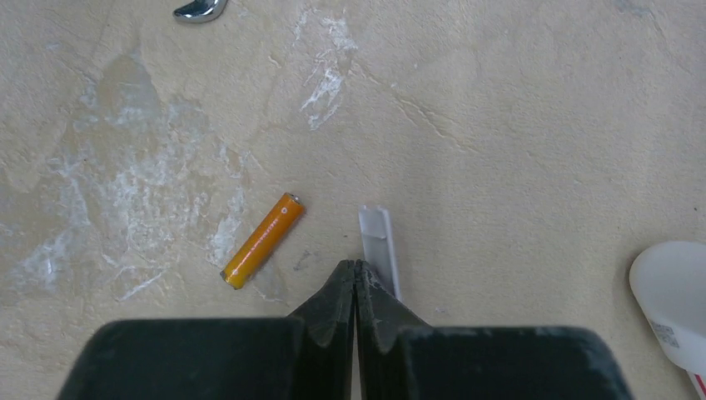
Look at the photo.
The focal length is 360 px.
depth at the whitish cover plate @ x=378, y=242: 151 mm.
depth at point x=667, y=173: 158 mm.
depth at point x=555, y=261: 158 mm.
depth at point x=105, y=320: 149 mm.
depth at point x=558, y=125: 153 mm.
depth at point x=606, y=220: 158 mm.
